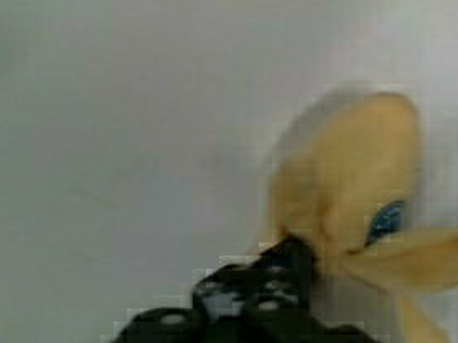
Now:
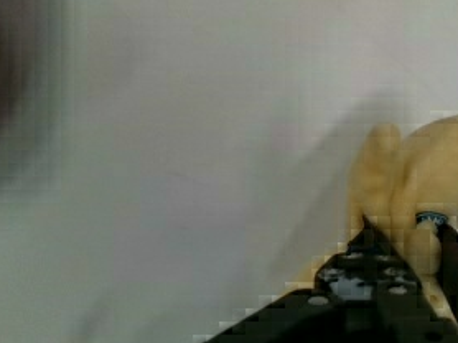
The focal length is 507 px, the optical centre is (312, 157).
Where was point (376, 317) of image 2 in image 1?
on the gripper
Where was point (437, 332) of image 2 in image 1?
on the gripper
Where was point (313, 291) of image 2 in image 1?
on the gripper
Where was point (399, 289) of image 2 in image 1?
on the gripper
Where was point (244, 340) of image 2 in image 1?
on the gripper
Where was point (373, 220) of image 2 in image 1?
moved
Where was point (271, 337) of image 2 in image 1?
on the gripper
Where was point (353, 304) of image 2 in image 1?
on the gripper
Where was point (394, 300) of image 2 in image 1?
on the gripper
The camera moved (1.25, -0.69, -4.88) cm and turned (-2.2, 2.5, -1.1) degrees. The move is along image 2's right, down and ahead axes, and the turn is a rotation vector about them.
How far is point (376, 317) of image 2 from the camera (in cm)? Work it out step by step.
Same point in image 1: it moves with the camera, so can't triangulate
Depth by eye ~ 10.1 cm
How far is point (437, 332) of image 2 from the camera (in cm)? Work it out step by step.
Same point in image 1: it moves with the camera, so can't triangulate
Depth by eye ~ 8.8 cm
